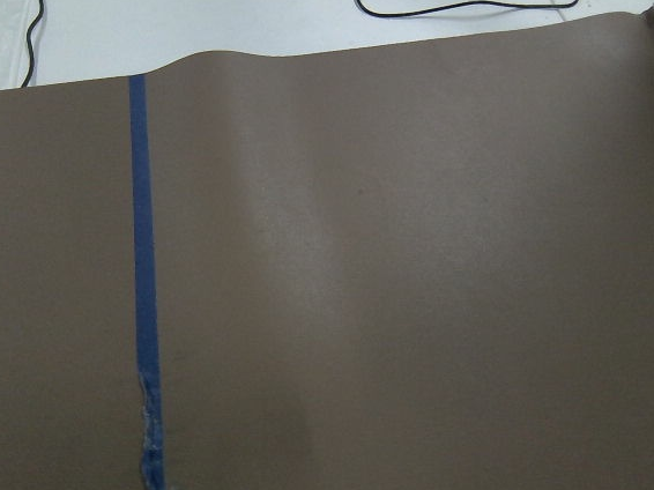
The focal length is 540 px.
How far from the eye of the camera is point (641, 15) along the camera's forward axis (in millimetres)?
390

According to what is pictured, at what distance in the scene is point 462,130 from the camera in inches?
13.08

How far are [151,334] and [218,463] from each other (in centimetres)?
6.9

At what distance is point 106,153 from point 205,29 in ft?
0.882

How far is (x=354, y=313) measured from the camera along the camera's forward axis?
26.8cm

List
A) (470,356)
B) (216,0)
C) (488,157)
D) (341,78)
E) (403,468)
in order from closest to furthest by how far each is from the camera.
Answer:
1. (403,468)
2. (470,356)
3. (488,157)
4. (341,78)
5. (216,0)

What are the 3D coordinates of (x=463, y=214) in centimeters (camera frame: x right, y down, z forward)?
(7.7, -1.7, 30.1)

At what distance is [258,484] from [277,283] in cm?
9.4

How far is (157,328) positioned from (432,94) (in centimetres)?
22.1

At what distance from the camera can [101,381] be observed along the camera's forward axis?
0.809ft

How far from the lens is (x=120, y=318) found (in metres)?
0.262

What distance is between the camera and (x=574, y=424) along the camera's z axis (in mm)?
247

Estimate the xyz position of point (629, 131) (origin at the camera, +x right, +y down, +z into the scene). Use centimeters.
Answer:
(19.0, -7.2, 33.7)

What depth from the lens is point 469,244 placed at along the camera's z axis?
0.958ft

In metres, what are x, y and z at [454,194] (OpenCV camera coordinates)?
(0.073, -0.029, 0.308)

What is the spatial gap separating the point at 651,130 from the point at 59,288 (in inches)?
14.11

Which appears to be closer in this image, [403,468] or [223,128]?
[403,468]

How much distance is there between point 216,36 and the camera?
52.4cm

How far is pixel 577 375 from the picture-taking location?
25.9cm

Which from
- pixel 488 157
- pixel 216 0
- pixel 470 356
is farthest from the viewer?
pixel 216 0

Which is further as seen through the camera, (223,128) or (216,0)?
(216,0)

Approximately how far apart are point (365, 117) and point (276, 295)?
132 mm

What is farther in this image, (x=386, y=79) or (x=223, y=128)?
(x=386, y=79)
